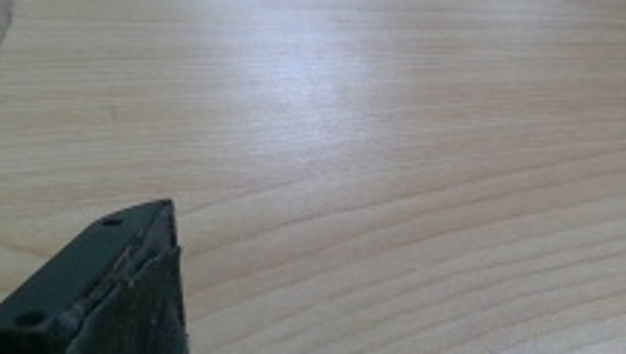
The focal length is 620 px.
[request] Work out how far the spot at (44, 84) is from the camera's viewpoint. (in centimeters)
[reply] 18.7 cm
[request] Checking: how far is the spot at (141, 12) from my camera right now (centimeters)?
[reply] 22.1 cm
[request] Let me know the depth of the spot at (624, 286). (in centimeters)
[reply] 15.2 cm
